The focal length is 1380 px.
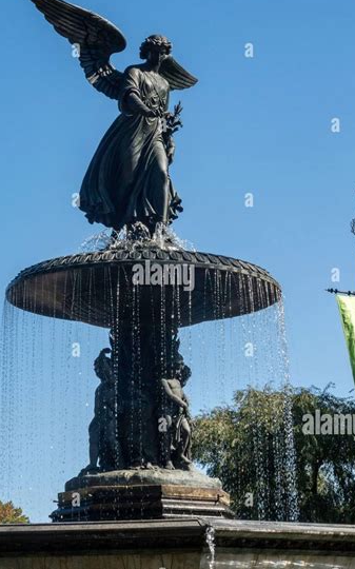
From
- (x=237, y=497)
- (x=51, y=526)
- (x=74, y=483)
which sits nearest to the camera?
(x=51, y=526)

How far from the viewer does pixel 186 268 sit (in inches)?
702

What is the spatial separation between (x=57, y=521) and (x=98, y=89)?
21.9 ft

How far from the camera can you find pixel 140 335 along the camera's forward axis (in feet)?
62.8

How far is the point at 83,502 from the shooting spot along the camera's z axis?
57.8 feet

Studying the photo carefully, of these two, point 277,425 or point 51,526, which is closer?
point 51,526

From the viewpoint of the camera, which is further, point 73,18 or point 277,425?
point 277,425

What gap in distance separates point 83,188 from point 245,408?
90.1 feet

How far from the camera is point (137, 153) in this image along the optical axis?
19.8m

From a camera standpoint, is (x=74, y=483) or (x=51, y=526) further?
(x=74, y=483)

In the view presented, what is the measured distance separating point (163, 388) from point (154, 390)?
24 cm

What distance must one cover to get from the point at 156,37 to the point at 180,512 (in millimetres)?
7136

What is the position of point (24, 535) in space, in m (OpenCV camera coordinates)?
(-1.67, 2.75, 15.10)

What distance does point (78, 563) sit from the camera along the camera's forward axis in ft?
49.5

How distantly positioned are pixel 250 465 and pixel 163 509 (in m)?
27.0

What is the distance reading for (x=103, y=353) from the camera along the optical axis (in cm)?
1912

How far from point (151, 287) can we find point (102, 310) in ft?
4.22

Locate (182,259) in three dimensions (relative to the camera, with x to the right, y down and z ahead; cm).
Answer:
(7, -32, 1771)

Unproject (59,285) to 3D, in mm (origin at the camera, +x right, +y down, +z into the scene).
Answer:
(-1601, 7, 18736)

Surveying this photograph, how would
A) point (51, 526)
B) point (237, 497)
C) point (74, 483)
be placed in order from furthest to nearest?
point (237, 497), point (74, 483), point (51, 526)

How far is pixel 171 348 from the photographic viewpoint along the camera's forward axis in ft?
62.8

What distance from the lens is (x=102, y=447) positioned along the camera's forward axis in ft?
59.9

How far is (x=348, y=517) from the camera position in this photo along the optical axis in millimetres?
42123
